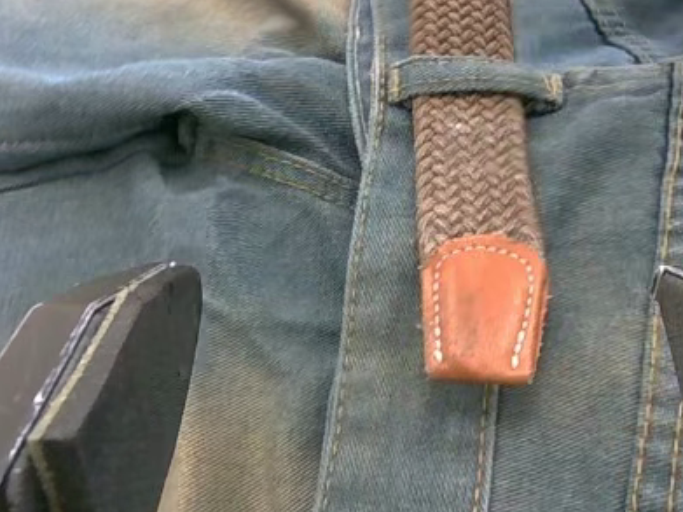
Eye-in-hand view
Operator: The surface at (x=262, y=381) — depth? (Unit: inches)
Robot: roughly 6.0 inches
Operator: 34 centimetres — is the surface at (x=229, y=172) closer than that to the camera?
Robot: yep
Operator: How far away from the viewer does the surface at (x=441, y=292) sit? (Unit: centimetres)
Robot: roughly 13.5 centimetres
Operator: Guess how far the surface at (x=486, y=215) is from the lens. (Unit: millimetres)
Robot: roughly 143 millimetres
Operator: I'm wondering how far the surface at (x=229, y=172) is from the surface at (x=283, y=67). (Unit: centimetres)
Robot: roughly 3.4 centimetres
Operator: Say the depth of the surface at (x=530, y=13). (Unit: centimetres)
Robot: roughly 20.2 centimetres
